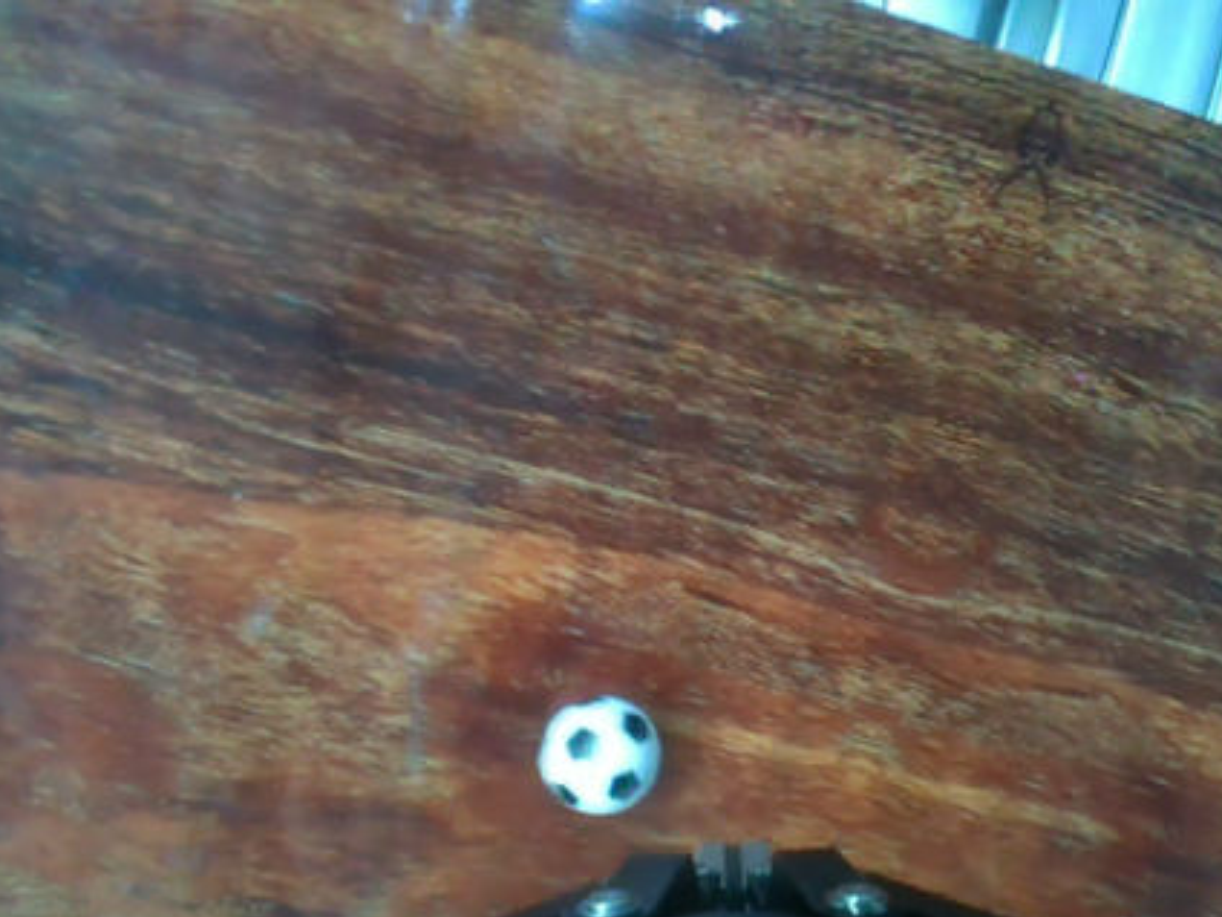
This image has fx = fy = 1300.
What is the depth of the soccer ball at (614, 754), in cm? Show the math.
True span ≈ 3.3 cm
Opposite edges: (543, 772), (658, 743)
Span in pixels = √((658 − 543)² + (772 − 743)²) = 119 px
Depth = focal length × true span ÷ span in pixels = 1300 × 3.3 ÷ 119 = 36.1 cm
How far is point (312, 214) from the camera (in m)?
0.361
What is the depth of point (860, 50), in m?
0.392
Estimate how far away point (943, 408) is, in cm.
40.3
